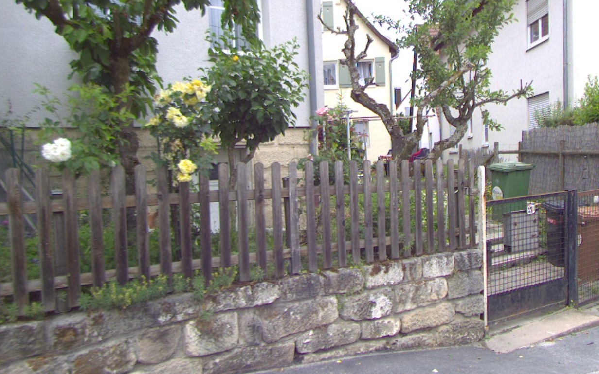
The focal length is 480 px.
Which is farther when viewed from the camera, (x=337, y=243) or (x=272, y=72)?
(x=272, y=72)

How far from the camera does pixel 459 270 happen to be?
14.2 feet

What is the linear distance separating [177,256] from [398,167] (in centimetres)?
193

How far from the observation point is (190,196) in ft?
10.7

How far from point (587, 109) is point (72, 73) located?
796cm

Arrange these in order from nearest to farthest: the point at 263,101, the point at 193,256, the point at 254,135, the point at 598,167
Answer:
the point at 193,256 < the point at 263,101 < the point at 254,135 < the point at 598,167

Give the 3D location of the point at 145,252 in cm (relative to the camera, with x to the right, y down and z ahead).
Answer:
(-114, 47, 366)

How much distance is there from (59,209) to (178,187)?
2.24 ft

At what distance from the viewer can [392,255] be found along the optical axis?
13.3 ft

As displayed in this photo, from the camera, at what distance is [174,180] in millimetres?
3049

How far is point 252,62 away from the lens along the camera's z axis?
16.1 feet

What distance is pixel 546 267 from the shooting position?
6.65 meters

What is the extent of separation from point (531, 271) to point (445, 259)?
10.2 ft

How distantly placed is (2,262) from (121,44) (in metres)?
1.66

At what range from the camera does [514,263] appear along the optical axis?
685cm

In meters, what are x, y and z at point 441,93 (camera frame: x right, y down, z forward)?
(1.54, -0.97, 5.07)

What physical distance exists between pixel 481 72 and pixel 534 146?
4.81 m

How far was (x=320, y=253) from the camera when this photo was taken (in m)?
3.71

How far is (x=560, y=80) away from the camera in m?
11.6

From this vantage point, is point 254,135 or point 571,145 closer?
point 254,135

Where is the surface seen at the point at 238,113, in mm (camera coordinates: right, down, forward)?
(-615, -721, 4914)

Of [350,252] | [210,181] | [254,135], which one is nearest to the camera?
[210,181]

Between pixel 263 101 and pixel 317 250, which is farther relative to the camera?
pixel 263 101
